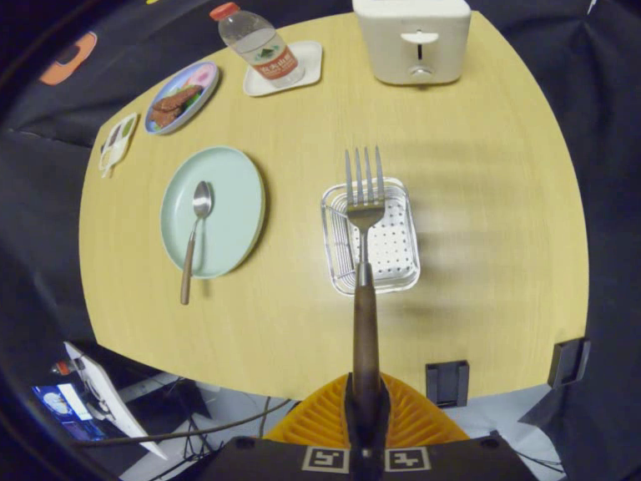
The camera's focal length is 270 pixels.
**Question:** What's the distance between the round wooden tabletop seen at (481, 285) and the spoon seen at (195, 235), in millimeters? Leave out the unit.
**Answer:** 405

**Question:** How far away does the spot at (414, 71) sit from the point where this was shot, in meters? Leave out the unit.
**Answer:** 0.255

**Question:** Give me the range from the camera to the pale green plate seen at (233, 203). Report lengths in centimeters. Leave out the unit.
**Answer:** 36.8

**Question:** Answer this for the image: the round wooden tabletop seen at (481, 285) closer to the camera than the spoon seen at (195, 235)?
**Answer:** yes

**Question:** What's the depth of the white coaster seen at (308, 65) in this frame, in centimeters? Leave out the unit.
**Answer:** 34.9

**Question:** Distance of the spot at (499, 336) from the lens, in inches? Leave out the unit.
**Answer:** 9.5

